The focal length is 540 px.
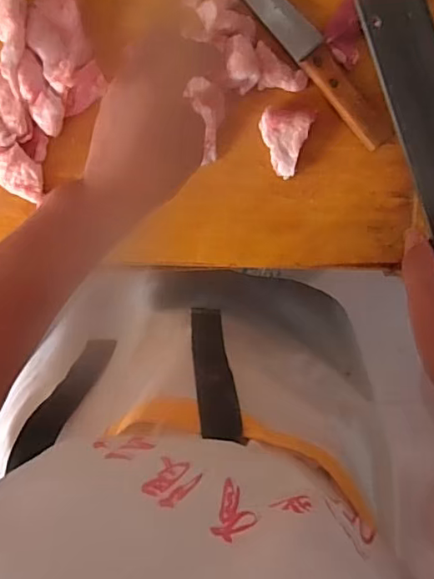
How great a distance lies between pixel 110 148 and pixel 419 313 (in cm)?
24.9

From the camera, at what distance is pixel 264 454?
14.96 inches

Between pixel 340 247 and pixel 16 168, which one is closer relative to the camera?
pixel 16 168

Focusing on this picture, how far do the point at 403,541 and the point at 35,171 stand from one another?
17.82 inches

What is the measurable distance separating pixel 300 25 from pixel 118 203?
25.3 centimetres

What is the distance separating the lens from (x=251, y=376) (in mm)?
533

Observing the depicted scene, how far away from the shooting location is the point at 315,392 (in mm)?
563

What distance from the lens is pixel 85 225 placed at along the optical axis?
0.383 m

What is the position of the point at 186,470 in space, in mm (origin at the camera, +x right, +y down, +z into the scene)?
(-17, 101, 321)

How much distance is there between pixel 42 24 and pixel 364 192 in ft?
1.109

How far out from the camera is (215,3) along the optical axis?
1.529 feet

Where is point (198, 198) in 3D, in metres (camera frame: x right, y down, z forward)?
(-0.018, -0.087, 0.510)

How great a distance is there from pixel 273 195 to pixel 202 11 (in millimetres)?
182

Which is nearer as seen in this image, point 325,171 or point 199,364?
point 199,364

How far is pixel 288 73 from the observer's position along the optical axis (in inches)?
19.51

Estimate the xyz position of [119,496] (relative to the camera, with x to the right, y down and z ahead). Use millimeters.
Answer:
(-49, 103, 286)

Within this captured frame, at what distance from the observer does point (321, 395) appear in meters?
0.561

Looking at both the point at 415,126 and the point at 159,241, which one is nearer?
the point at 415,126

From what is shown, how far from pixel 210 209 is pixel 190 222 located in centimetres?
2.3

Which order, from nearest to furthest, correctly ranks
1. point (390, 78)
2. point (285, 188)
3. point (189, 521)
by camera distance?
1. point (189, 521)
2. point (390, 78)
3. point (285, 188)

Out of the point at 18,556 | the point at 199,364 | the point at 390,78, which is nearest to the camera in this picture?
the point at 18,556

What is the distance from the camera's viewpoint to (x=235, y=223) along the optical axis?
524mm

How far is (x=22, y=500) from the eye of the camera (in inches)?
10.66
